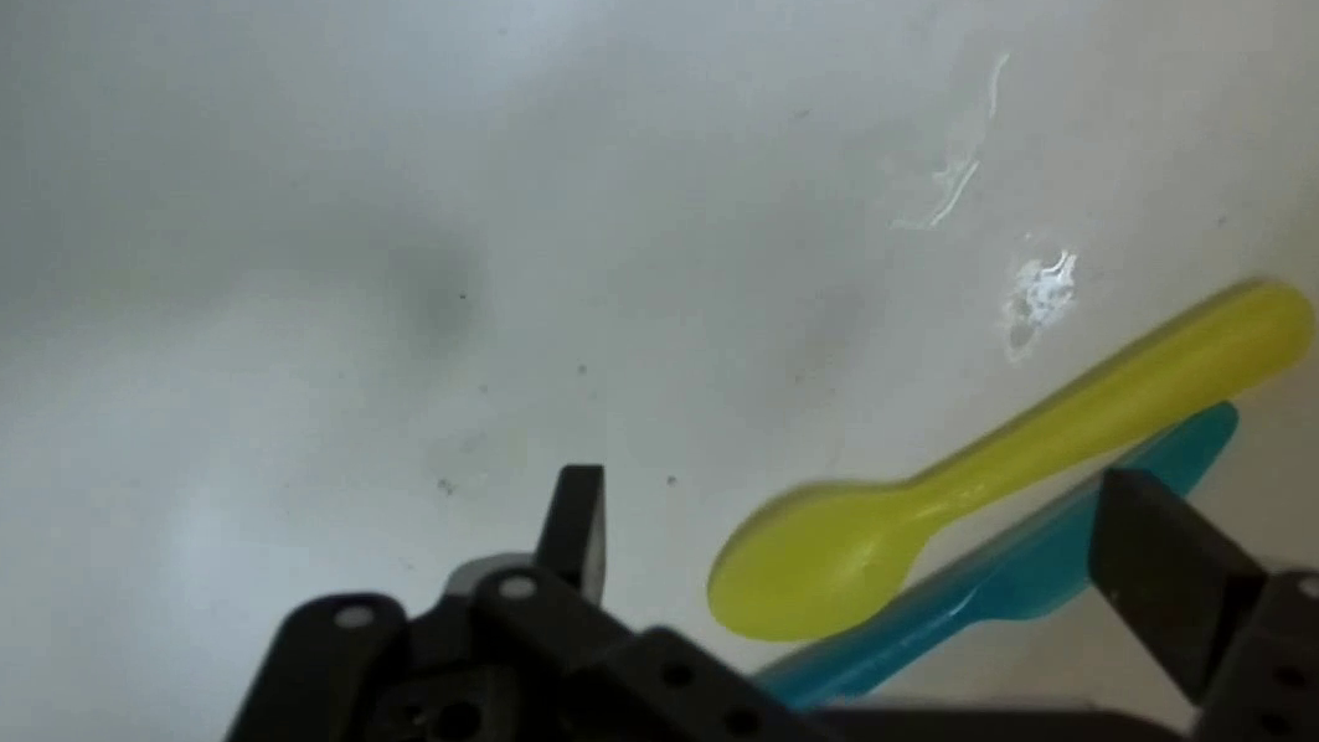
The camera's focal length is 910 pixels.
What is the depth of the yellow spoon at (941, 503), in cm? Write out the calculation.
Real size ≈ 15.9 cm
Opposite edges: (711, 609), (1312, 333)
Size in pixels = √((1312 - 711)² + (609 - 333)²) = 661 px
Depth = focal length × real size / size in pixels = 910 × 15.9 / 661 = 21.9 cm
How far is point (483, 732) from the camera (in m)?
0.116
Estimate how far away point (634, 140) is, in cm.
19.2
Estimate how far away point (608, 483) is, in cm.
21.3
